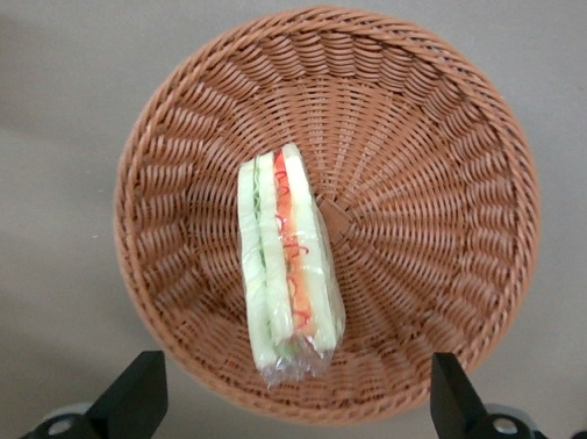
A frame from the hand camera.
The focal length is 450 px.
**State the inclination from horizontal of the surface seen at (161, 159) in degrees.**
60

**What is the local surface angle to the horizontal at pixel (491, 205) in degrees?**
58

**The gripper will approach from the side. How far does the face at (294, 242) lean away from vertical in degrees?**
51

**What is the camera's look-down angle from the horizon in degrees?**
78

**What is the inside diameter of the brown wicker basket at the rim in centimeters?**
27.4

